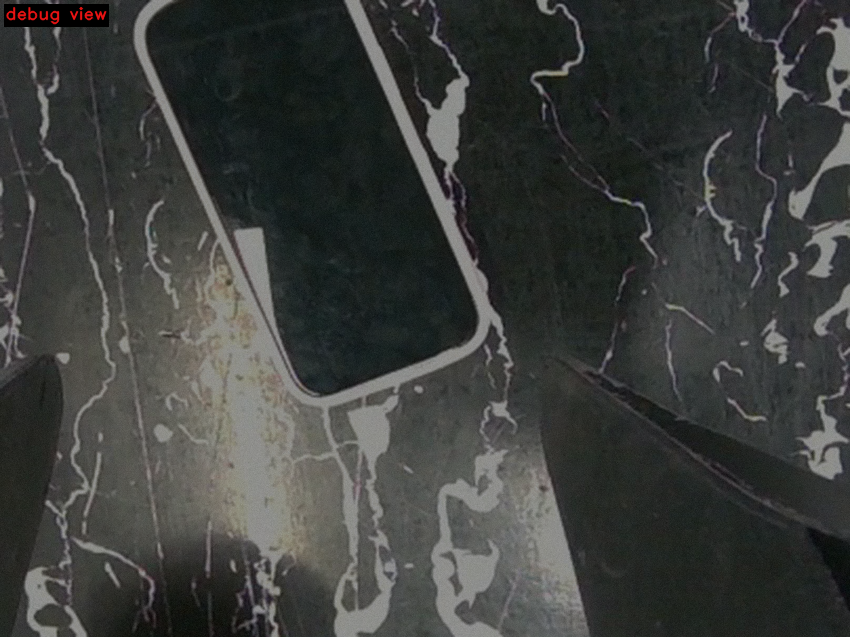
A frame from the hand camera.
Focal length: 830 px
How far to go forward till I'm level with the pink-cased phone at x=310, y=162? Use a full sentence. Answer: Counting only the direction the gripper points, the pink-cased phone at x=310, y=162 is ahead of the jaw tips by 12.3 centimeters.
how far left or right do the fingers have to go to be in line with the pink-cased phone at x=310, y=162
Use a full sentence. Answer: Laterally, the pink-cased phone at x=310, y=162 lies away from the gripper tips by 0.3 centimeters to the right.
